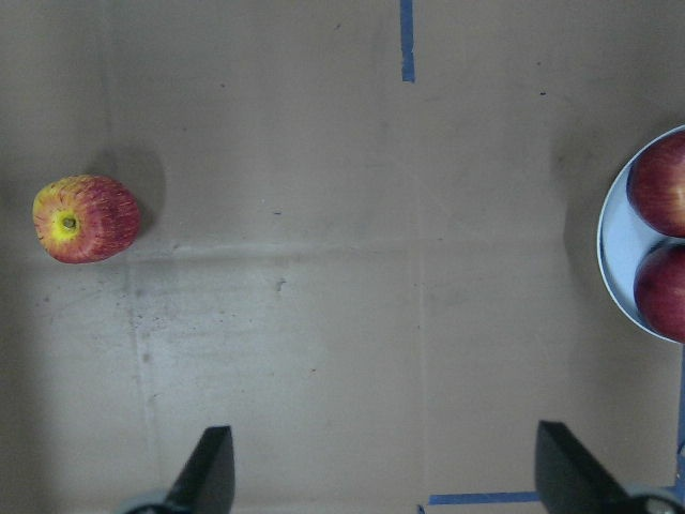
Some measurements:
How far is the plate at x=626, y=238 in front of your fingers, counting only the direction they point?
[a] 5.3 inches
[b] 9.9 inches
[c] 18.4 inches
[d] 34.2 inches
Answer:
[b] 9.9 inches
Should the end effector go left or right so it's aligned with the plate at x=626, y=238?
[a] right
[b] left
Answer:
[a] right
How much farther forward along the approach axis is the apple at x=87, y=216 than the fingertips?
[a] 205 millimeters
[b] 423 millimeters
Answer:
[a] 205 millimeters
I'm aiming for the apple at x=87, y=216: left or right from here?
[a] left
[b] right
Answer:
[a] left
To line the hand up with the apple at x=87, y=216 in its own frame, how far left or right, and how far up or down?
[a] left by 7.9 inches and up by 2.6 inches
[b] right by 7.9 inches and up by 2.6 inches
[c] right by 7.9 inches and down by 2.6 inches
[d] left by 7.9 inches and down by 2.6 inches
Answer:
[a] left by 7.9 inches and up by 2.6 inches
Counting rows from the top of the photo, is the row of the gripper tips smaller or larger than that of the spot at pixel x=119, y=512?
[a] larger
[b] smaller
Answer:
[b] smaller
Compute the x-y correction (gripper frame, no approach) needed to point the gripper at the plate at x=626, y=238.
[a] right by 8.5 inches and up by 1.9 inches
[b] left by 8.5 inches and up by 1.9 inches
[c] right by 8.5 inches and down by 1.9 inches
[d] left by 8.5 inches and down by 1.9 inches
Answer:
[a] right by 8.5 inches and up by 1.9 inches
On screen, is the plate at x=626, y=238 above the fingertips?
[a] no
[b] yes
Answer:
[b] yes
